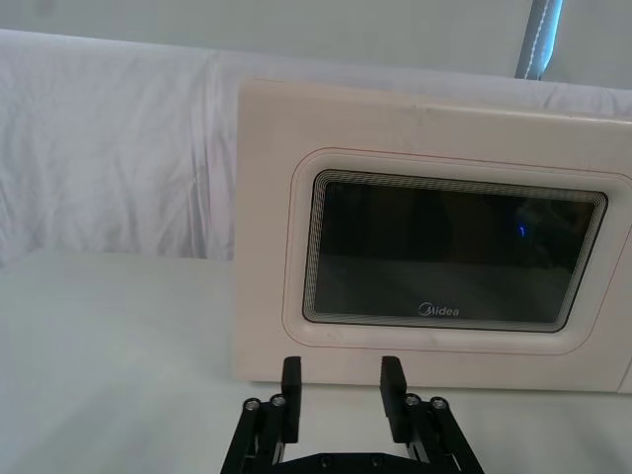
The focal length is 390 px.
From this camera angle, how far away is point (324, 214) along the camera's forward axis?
0.286 m

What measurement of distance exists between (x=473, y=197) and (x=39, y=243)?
2.276 feet

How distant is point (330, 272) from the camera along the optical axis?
1.004ft

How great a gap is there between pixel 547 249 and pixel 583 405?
0.166 m

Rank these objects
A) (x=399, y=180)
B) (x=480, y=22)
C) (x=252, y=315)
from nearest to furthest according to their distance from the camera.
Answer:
(x=399, y=180) → (x=252, y=315) → (x=480, y=22)

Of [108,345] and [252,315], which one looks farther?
[108,345]

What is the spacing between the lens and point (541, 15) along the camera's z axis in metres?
0.793

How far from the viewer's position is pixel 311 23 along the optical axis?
794 mm

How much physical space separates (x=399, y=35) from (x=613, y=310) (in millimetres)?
683

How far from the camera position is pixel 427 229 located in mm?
298

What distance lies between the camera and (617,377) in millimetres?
357

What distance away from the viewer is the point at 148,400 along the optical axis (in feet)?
1.094

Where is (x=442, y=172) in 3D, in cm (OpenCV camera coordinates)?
(8.8, -4.6, 27.6)

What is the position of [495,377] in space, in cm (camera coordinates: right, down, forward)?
(15.8, 12.6, 34.8)

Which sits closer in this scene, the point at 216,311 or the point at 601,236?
the point at 601,236

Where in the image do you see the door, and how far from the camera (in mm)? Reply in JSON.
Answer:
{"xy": [434, 228], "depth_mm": 299}

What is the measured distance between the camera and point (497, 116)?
0.264 metres

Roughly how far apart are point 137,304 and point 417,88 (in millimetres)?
500
